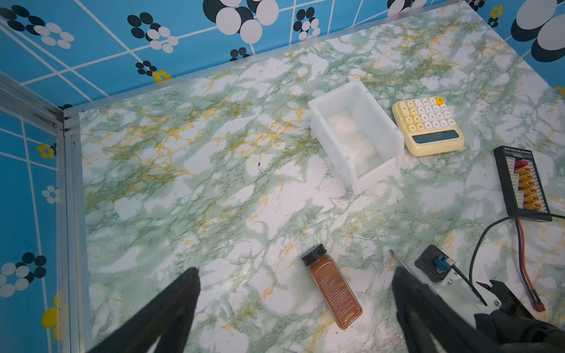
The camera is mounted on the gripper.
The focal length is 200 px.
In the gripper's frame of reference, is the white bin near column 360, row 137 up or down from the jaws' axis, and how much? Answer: 60 millimetres down.
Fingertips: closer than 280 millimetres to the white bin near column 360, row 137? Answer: Nope.
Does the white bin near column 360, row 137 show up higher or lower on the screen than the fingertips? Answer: Higher.
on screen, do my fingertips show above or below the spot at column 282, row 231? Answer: Below.
